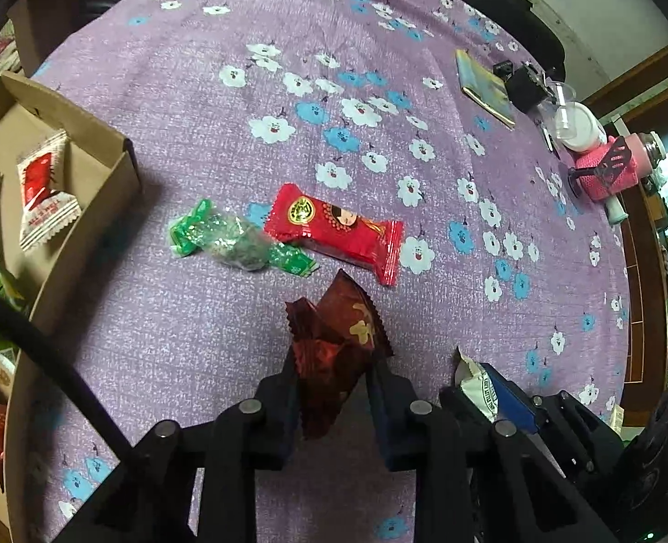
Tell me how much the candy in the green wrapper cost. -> Can't tell; no price is visible.
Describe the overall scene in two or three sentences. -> A black gripper holds a shiny brown-red wrapped item above a table covered with a purple floral cloth. Other wrapped sweets lie on the cloth, and a cardboard box with more packets sits at the left. A second black gripper and assorted items, including a pink container, are visible on the right.
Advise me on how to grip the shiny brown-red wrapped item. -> Hold it gently to avoid crushing it.
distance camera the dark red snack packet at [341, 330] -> 11.1 centimeters
